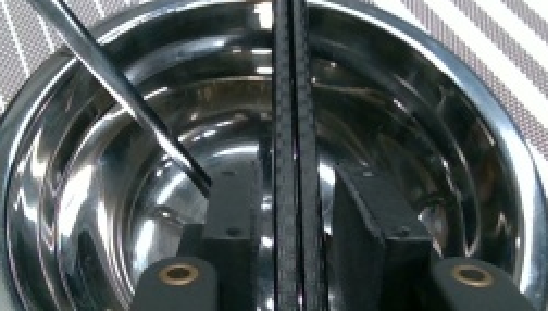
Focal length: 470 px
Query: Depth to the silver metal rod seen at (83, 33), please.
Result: 13.0 cm
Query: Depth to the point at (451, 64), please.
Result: 13.9 cm
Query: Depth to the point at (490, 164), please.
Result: 12.6 cm
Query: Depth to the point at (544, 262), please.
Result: 10.7 cm
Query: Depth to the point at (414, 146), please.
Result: 14.9 cm
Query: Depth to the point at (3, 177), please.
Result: 11.0 cm
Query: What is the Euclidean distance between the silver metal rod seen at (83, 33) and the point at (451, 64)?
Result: 10.4 cm
